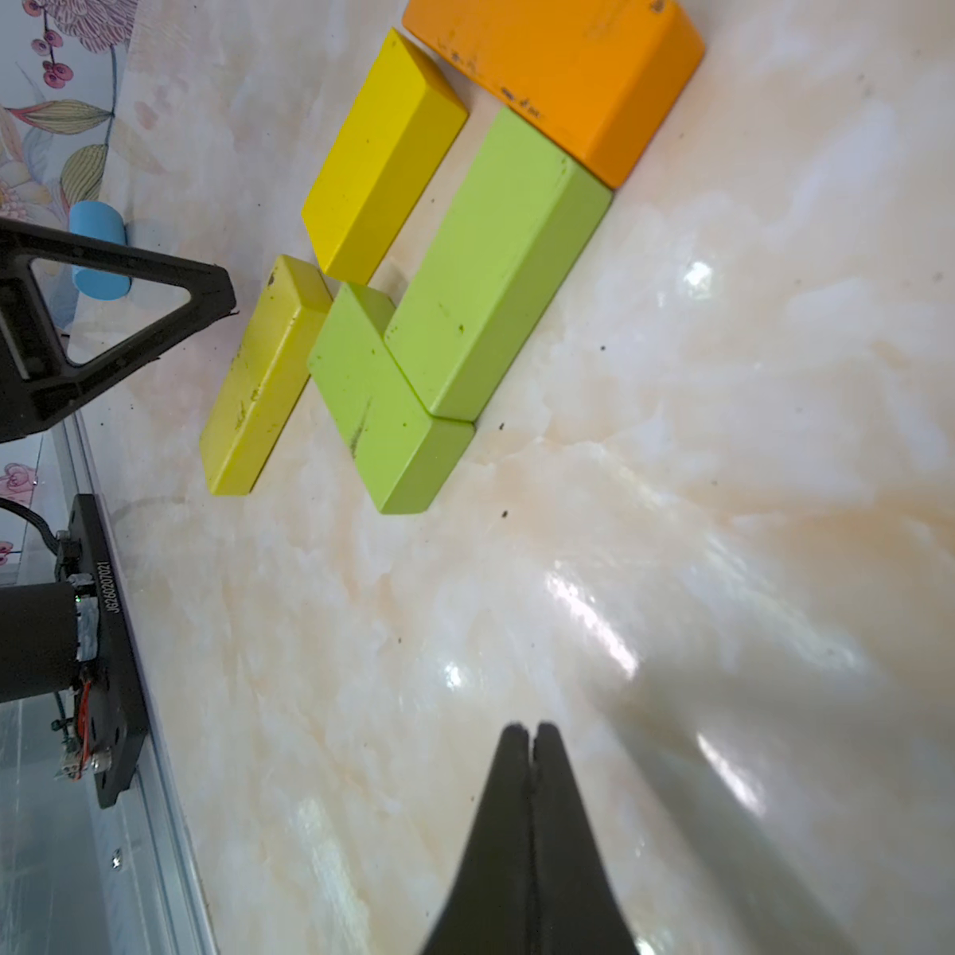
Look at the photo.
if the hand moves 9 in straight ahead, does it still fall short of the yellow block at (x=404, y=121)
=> no
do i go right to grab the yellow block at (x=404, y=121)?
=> no
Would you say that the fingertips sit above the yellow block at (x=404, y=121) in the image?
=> no
